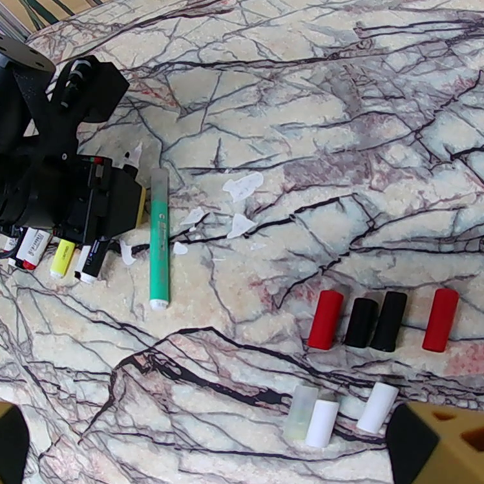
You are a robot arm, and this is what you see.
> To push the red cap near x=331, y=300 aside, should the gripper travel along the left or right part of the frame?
right
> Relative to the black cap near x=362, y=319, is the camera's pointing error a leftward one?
yes
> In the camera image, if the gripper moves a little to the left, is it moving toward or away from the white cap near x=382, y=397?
away from
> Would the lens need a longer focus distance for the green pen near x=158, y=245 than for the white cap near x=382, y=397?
yes
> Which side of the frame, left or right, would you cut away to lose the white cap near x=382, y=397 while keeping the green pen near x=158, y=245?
right
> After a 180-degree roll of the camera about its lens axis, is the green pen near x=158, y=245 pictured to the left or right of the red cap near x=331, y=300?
right
